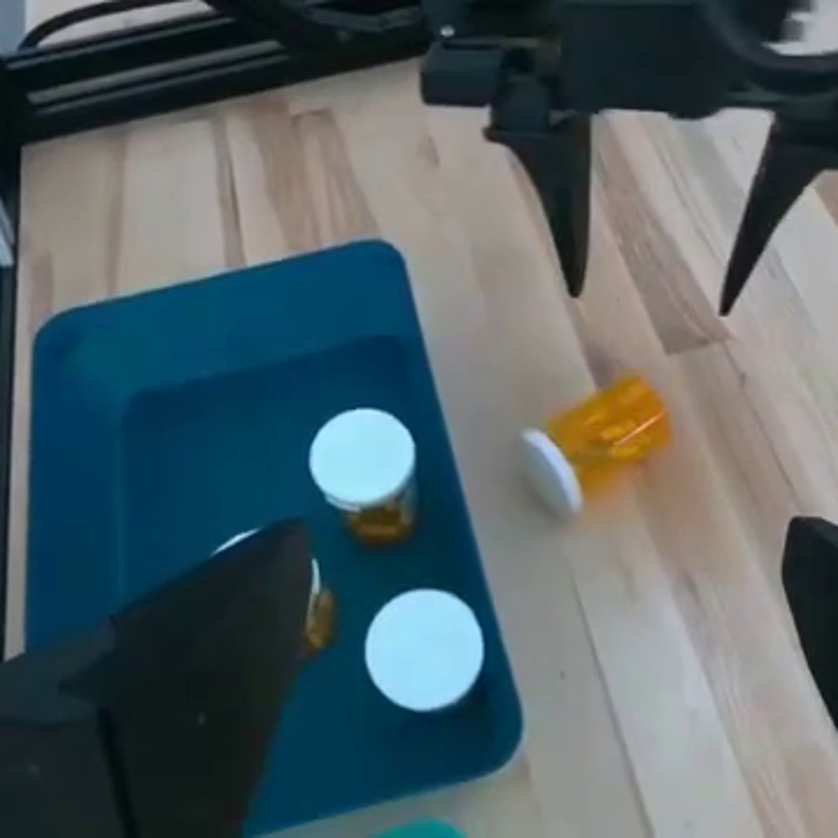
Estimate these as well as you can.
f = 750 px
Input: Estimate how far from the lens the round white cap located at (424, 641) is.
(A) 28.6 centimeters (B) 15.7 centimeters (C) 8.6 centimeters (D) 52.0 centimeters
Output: (A) 28.6 centimeters
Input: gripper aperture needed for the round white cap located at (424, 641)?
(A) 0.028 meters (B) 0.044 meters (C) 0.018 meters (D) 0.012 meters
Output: (B) 0.044 meters
